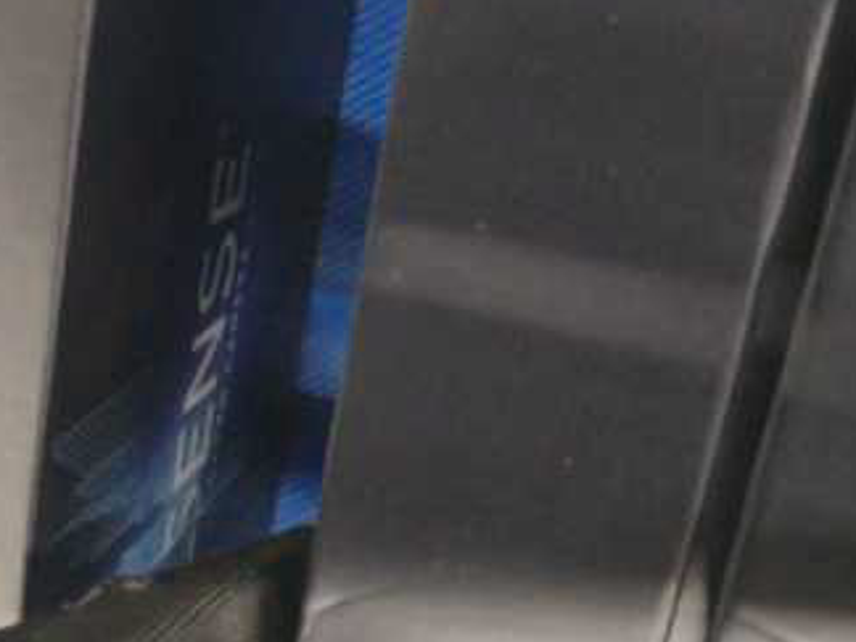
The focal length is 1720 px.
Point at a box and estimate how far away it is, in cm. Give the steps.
Location: (587, 260)
Edges: (334, 449), (727, 518)
Apparent size = √((727 − 334)² + (518 − 449)²) = 399 px
True size ≈ 3.2 cm
Depth = focal length × true size / apparent size = 1720 × 3.2 / 399 = 13.8 cm
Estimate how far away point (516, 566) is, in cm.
14.0
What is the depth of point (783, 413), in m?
0.133
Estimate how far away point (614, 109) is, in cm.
12.5
